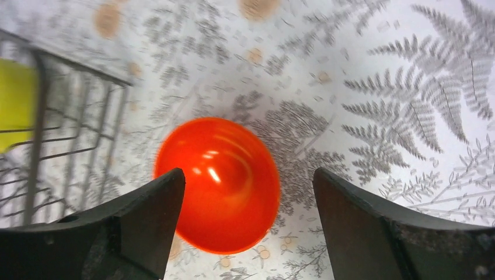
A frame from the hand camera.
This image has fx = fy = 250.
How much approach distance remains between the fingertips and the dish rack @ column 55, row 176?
about 10.3 centimeters

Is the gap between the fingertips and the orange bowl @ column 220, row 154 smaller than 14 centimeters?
yes

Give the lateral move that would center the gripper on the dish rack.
26.7 centimeters to the left

